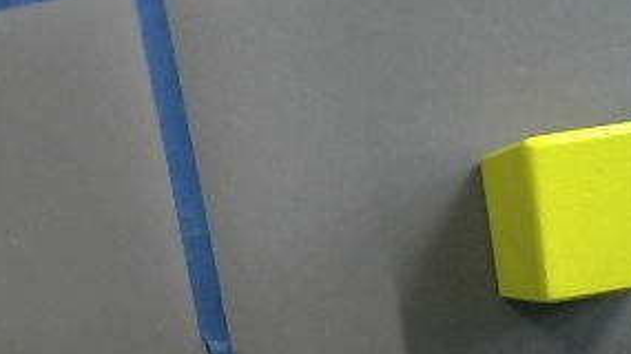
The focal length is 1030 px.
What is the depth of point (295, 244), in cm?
35.8
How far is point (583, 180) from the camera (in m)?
0.31
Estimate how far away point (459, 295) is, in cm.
35.9
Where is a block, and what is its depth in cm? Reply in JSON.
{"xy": [596, 209], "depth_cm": 30.7}
